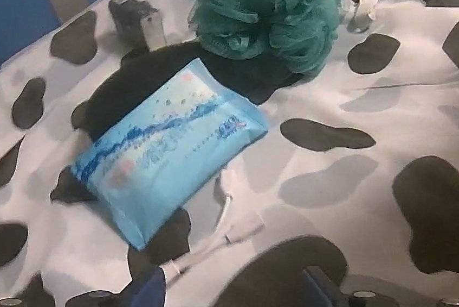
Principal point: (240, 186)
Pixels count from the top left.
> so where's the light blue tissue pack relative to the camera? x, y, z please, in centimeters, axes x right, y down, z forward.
(-4.0, -2.0, 26.4)
